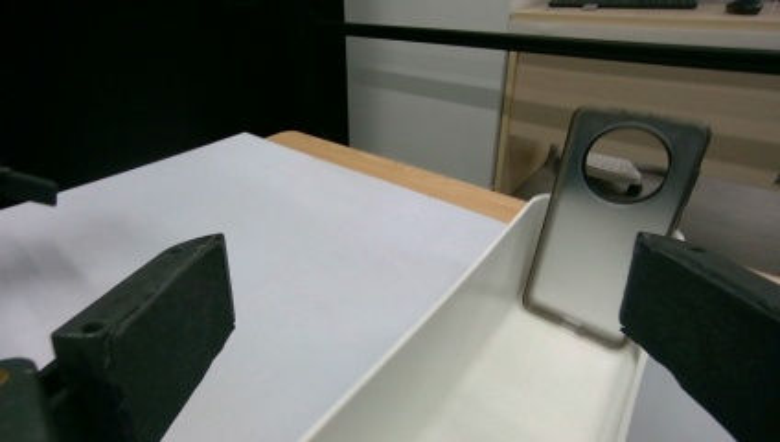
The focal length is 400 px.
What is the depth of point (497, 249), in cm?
25.6
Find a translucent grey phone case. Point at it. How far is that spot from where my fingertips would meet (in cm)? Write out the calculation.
Where the fingertips would meet: at (420, 244), depth ~ 11.2 cm
Translucent grey phone case: at (591, 227), depth ~ 29.0 cm
Forward = object depth - fingertip depth = 29.0 - 11.2 = 17.8 cm
Right of the fingertips ~ 13.8 cm
Down from the fingertips ~ -0.1 cm
Distance = sqrt(forward**2 + right**2 + down**2) = sqrt(17.8**2 + 13.8**2 + (-0.1)**2) = 22.5 cm
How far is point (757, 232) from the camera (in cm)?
149.0
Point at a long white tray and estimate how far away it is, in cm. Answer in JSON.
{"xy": [488, 376], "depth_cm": 27.9}
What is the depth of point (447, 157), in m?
1.715
